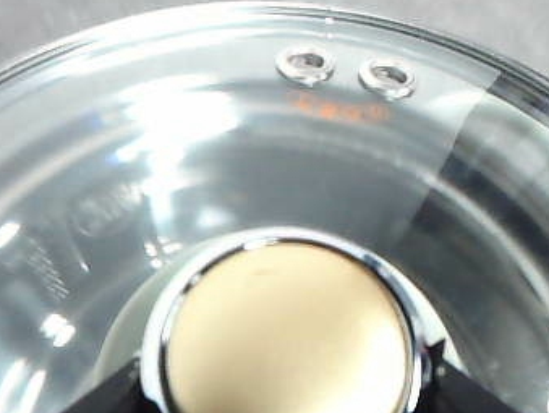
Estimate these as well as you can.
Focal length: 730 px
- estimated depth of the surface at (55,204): 0.205 metres.
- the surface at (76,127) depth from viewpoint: 0.205 metres.
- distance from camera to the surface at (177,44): 0.205 metres.
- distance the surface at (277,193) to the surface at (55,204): 0.062 metres.
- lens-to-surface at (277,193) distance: 0.213 metres.
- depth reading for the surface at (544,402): 0.197 metres.
